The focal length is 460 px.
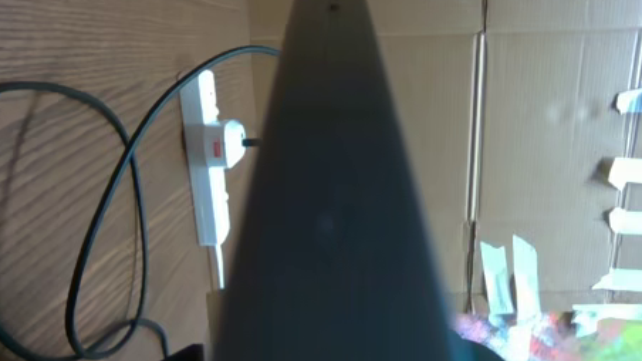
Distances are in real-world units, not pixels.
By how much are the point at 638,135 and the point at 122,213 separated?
38.21 inches

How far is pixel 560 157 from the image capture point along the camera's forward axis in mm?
930

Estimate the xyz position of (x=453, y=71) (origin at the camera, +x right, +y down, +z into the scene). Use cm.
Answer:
(26.0, -21.2, 88.8)

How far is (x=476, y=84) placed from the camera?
89.3 cm

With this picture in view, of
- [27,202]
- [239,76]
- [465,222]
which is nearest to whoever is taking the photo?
[27,202]

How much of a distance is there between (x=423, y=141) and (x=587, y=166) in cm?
34.5

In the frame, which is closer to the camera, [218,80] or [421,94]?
[218,80]

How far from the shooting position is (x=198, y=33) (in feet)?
1.885

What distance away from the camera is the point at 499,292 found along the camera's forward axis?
1.028 m

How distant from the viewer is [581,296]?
3.358 feet

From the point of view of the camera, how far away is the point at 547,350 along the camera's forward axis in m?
1.068

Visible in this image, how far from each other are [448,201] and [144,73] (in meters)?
0.709

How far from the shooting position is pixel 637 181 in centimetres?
93.7

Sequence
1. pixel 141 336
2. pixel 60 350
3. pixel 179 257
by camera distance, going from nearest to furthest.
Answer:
1. pixel 60 350
2. pixel 141 336
3. pixel 179 257

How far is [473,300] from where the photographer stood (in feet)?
3.398

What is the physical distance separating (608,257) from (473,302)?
1.007ft

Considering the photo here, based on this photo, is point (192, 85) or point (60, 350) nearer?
point (60, 350)

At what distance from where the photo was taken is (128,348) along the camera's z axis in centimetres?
38.3

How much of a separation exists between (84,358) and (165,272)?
0.170m

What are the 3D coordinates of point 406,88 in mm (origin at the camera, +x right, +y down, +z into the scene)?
(170, -181, 902)

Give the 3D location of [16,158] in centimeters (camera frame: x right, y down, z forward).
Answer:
(-16.9, -1.2, 25.8)

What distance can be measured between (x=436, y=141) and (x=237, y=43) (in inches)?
17.07

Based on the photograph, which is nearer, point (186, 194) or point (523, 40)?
point (186, 194)
